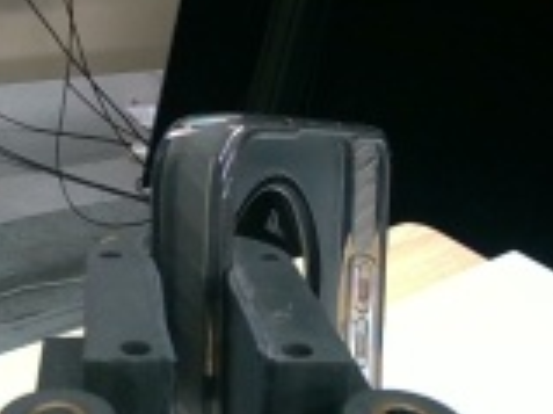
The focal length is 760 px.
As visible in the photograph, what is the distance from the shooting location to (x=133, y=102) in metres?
2.005

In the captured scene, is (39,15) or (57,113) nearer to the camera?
(39,15)

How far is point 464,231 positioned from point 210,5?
2.061ft

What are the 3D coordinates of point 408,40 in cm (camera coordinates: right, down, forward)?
(21.5, -28.3, 137.2)

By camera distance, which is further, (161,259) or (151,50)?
(151,50)

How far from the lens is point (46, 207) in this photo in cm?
186.6

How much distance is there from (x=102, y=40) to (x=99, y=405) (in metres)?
1.764

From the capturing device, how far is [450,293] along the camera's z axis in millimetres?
631

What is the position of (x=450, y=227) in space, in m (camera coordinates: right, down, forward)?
(0.289, 0.038, 1.384)

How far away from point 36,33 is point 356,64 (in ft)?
2.296

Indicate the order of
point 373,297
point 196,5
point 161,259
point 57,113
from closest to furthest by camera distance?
point 161,259, point 373,297, point 196,5, point 57,113

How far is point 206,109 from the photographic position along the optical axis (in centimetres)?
160.5

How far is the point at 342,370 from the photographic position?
0.266 feet

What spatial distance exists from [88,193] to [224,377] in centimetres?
194.0

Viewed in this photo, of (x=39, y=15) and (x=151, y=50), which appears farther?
(x=151, y=50)

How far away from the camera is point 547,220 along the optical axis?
126.6 cm

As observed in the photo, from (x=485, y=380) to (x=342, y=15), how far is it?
1.028 m

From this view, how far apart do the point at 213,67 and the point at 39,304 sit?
60.7cm

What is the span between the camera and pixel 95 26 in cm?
171.0

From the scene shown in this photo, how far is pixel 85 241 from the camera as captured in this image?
1772mm

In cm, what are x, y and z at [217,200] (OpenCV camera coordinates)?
(-0.9, -0.1, 10.7)

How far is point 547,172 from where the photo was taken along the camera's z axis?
1.254 m

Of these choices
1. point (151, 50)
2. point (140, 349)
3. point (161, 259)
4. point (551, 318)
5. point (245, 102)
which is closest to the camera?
point (140, 349)
